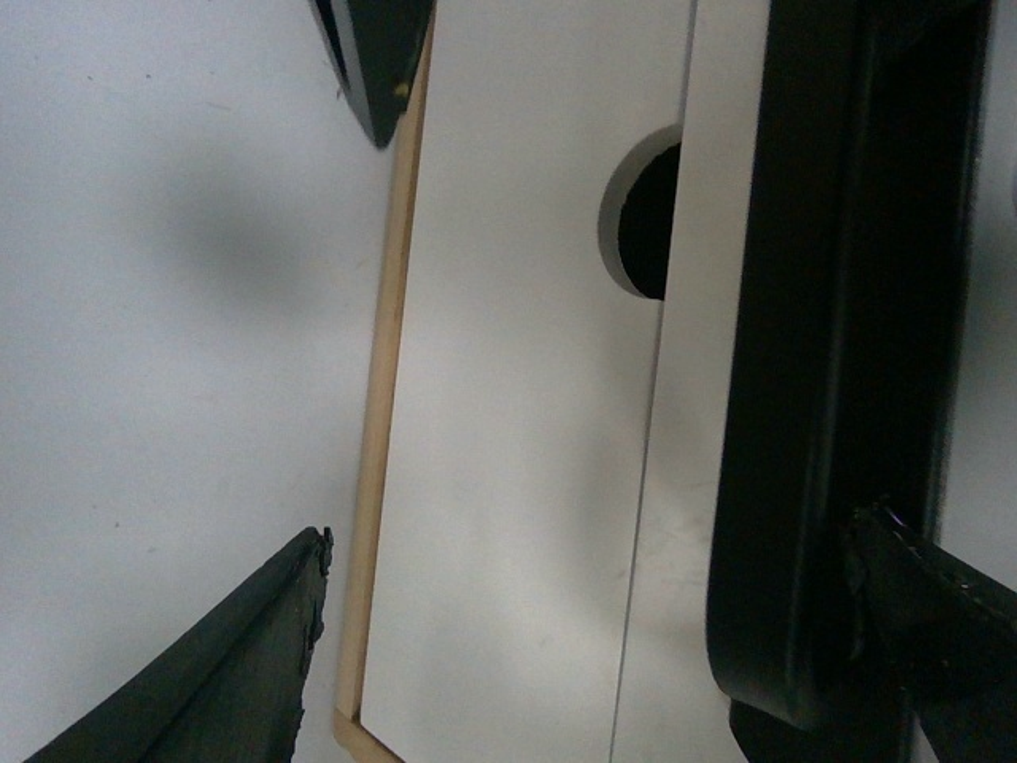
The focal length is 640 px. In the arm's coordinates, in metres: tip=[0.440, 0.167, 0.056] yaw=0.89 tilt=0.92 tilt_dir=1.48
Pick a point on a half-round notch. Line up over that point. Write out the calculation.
Half-round notch: pixel (644, 215)
Spot straight below the gripper: (203, 437)
Offset right in the picture ≈ 0.058 m
Offset up in the picture ≈ 0.061 m
Picture right, in the arm's axes = (cos(yaw), sin(yaw)) = (cos(0.89), sin(0.89)) = (0.629, 0.777)
Picture up, in the arm's axes = (-sin(yaw), cos(yaw)) = (-0.777, 0.629)
Move = offset right * picture right + offset up * picture up = 0.058 * (0.629, 0.777) + 0.061 * (-0.777, 0.629) = (-0.011, 0.083) m
Target = tip + move = (0.440, 0.167) + (-0.011, 0.083) = (0.429, 0.250) m
Length of the move = sqrt((-0.011)^2 + 0.083^2) = 0.084 m
Lined up before the move (within 0.02 m)? 0.084 >= 0.02, so no
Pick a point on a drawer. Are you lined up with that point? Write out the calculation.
Drawer: pixel (701, 396)
Spot straight below the gripper: (203, 437)
Offset right in the picture ≈ 0.046 m
Offset up in the picture ≈ 0.019 m
Picture right, in the arm's axes = (cos(yaw), sin(yaw)) = (cos(0.89), sin(0.89)) = (0.629, 0.777)
Picture up, in the arm's axes = (-sin(yaw), cos(yaw)) = (-0.777, 0.629)
Move = offset right * picture right + offset up * picture up = 0.046 * (0.629, 0.777) + 0.019 * (-0.777, 0.629) = (0.014, 0.048) m
Target = tip + move = (0.440, 0.167) + (0.014, 0.048) = (0.454, 0.215) m
Length of the move = sqrt(0.014^2 + 0.048^2) = 0.050 m
Lined up (within 0.02 m)? 0.050 >= 0.02, so no
